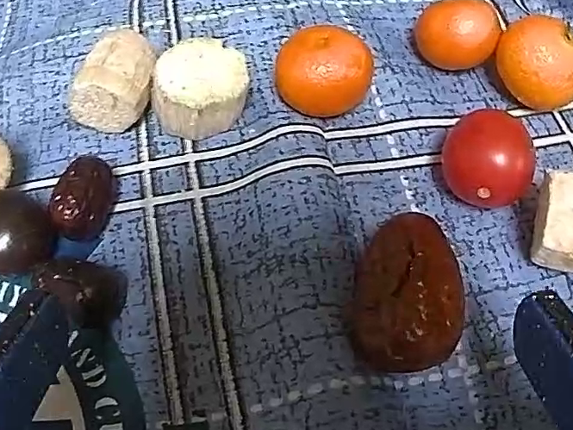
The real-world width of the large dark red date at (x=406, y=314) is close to 0.028 meters.
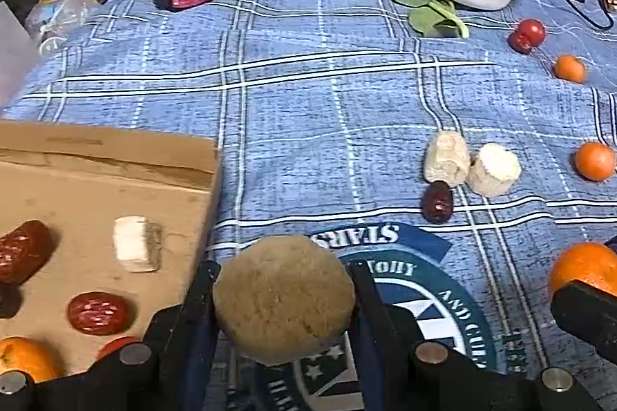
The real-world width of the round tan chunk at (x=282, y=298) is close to 0.033 meters.
